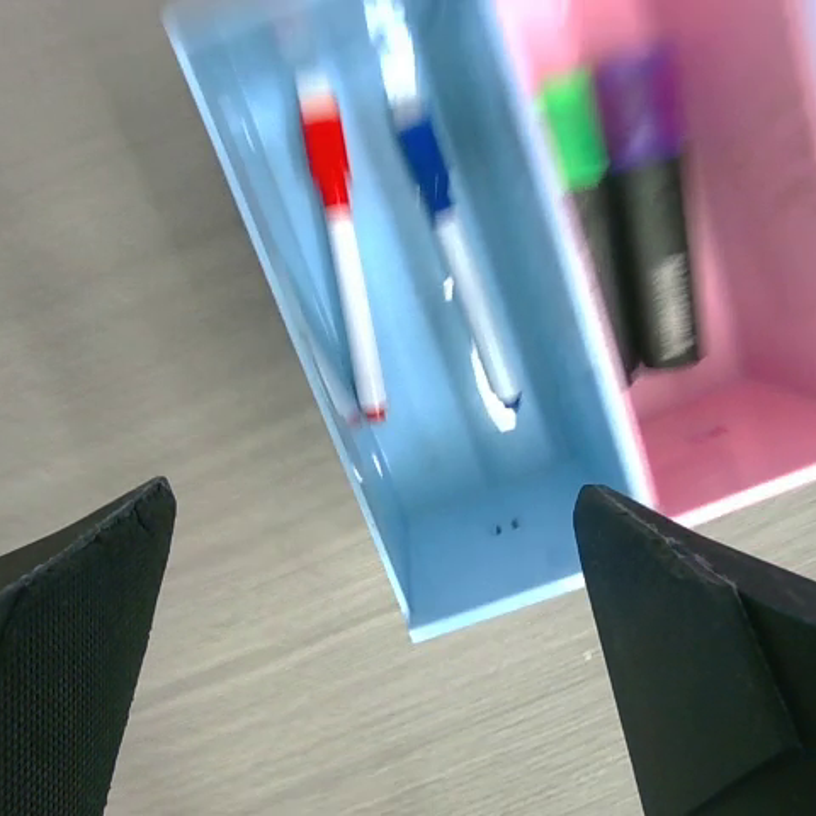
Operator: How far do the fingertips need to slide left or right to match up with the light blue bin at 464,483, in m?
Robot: 0.030m right
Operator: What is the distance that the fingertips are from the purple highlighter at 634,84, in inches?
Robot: about 6.3in
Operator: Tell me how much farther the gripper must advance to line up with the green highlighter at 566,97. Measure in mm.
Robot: about 132mm
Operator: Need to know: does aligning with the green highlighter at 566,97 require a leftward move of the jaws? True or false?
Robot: false
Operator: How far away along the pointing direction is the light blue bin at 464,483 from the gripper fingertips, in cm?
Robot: about 6.0cm
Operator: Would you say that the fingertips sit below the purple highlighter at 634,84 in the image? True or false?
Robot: true
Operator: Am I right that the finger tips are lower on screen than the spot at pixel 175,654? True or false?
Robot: false
